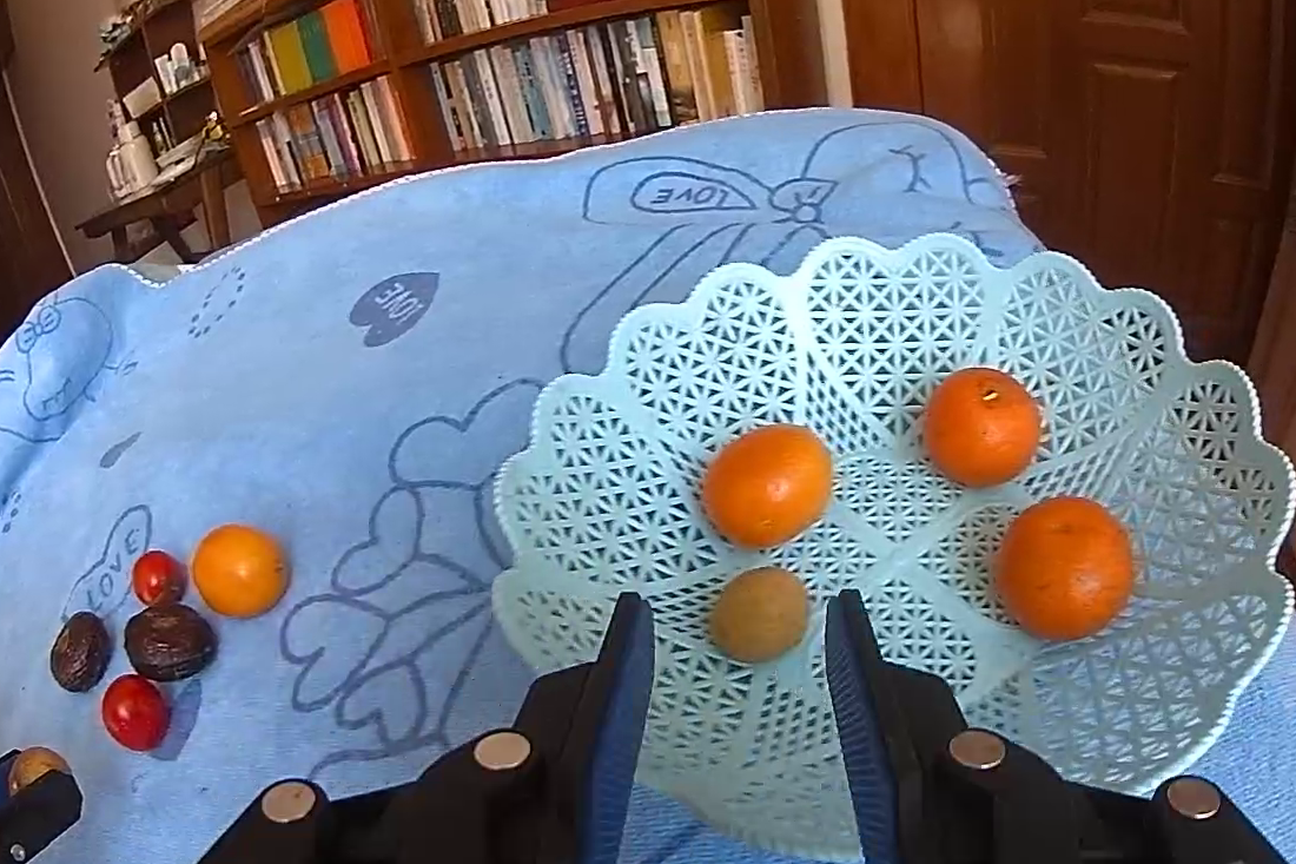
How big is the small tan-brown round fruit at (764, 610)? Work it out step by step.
True size ≈ 2.9 cm
Edge pixels: (723, 652), (798, 577)
Apparent size = sqrt((798 - 723)^2 + (652 - 577)^2) = 106 px
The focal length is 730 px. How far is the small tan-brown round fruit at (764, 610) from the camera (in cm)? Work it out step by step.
Depth = focal length * true size / apparent size = 730 * 2.9 / 106 = 20.0 cm
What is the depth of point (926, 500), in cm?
23.0
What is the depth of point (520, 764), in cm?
7.3
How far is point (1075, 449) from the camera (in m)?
0.221
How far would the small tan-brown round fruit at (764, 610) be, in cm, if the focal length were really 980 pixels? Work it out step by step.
Depth = focal length * true size / apparent size = 980 * 2.9 / 106 = 26.8 cm
